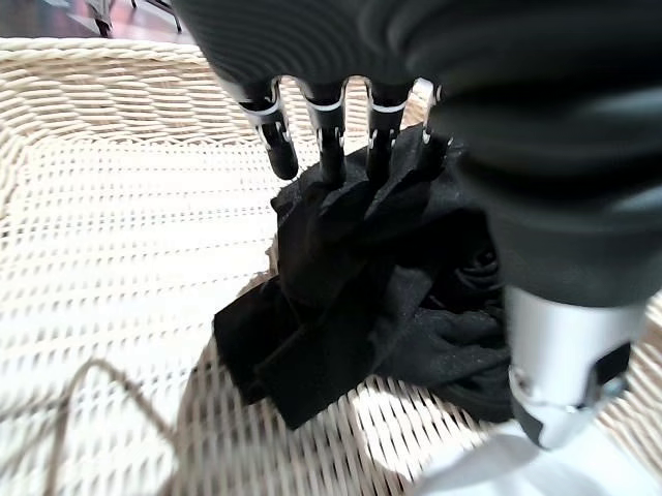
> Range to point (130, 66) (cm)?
Its depth is about 23 cm.
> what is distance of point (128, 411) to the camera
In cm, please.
I'd estimate 16 cm.
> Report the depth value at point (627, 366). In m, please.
Its depth is about 0.07 m.
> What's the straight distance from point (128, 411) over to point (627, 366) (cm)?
roughly 19 cm
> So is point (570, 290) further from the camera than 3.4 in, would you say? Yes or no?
no
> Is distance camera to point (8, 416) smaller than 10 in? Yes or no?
yes
